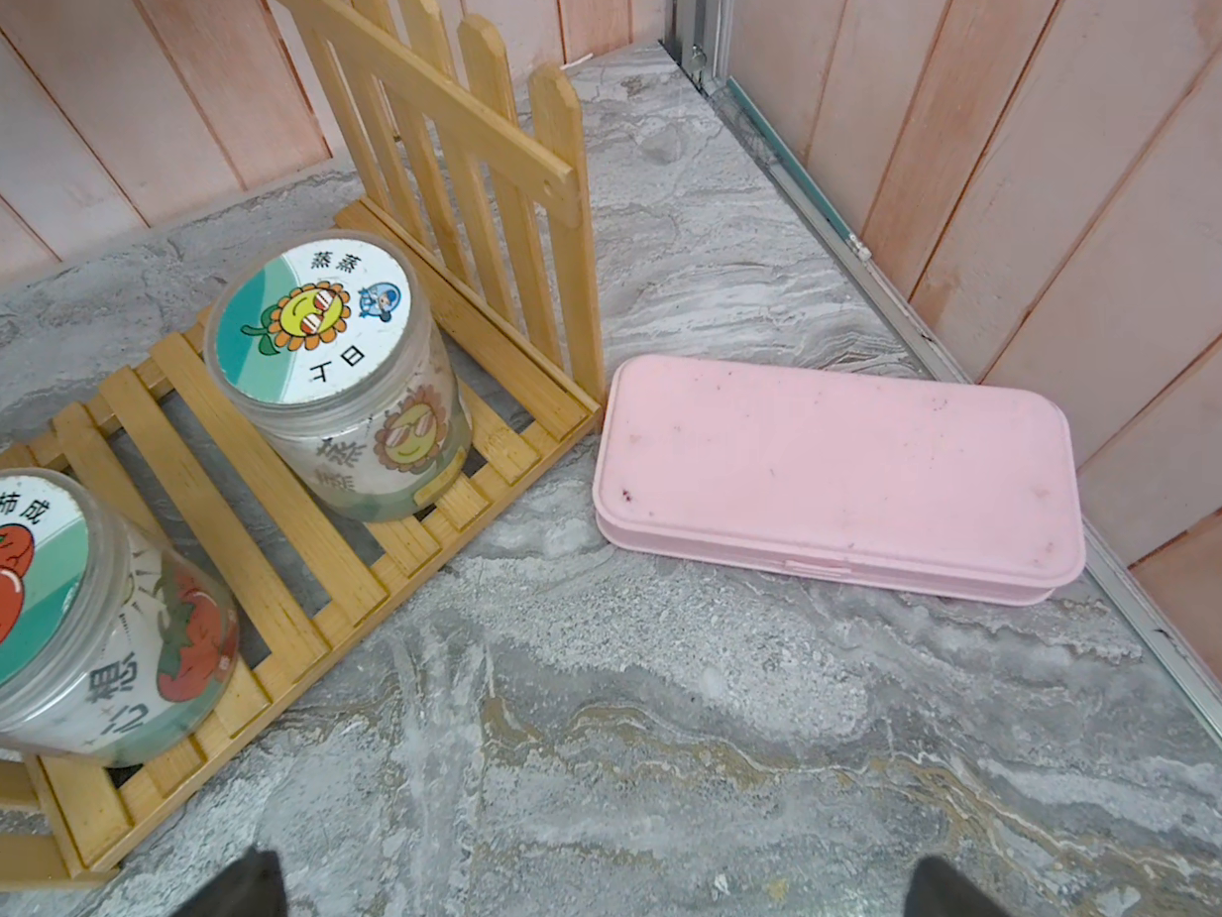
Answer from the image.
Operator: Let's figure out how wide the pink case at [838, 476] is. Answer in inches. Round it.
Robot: About 4 in across.
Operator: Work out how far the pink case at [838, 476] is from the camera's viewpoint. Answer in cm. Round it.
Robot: It's 29 cm away.
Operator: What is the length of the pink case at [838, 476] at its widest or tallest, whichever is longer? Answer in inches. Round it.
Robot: Roughly 8 in.
